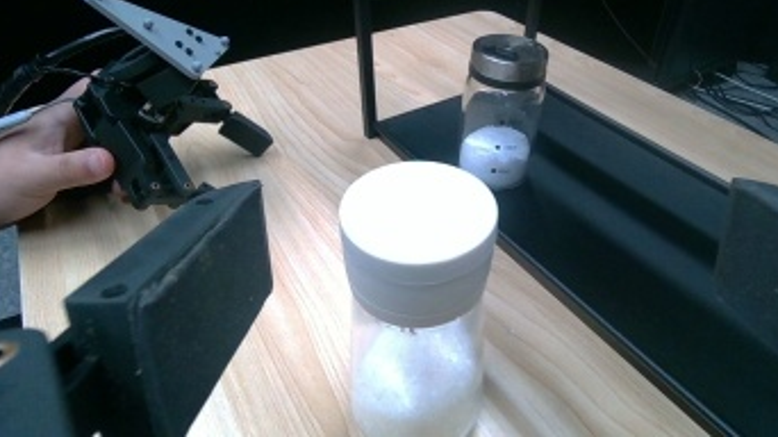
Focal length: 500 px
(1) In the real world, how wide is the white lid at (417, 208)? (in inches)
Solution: 1.7in
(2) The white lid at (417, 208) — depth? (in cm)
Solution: 15.3cm
